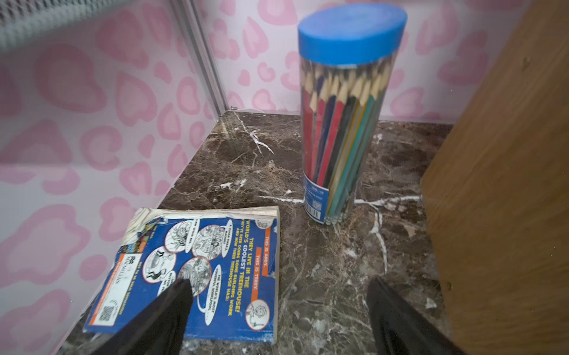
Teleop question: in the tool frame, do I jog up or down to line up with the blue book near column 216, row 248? In gripper coordinates, the vertical direction toward the blue book near column 216, row 248 is down.
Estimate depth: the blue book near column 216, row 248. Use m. The blue book has a depth from the camera of 0.230 metres.
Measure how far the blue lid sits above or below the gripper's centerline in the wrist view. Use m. In the end effector frame, the vertical misalignment between the approach axis and the blue lid is 0.105 metres up.
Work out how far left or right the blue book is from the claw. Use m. With respect to the gripper tips, the lateral displacement of the blue book is 0.071 metres to the left.
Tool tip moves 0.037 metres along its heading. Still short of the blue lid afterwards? yep
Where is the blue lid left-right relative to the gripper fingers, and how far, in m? Relative to the jaws, the side-to-side position of the blue lid is 0.040 metres to the right.
